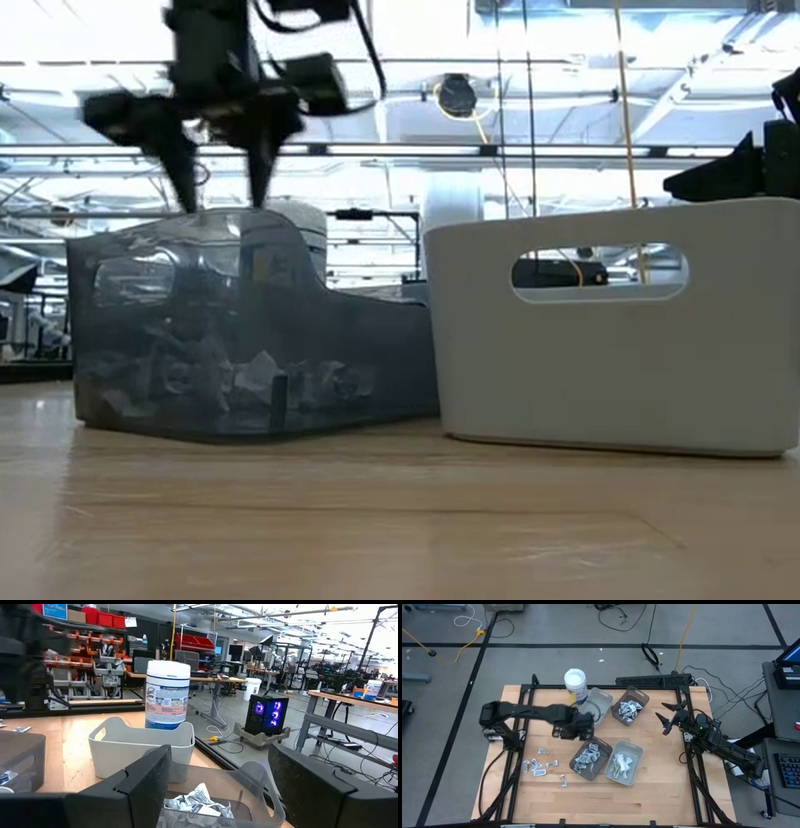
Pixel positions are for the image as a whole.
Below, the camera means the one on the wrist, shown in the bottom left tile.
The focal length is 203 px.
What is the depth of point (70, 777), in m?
0.380
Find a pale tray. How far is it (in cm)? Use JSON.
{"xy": [140, 750], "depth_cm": 37.2}
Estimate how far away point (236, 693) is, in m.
5.478
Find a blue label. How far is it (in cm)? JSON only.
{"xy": [166, 694], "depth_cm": 48.9}
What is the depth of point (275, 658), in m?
5.137
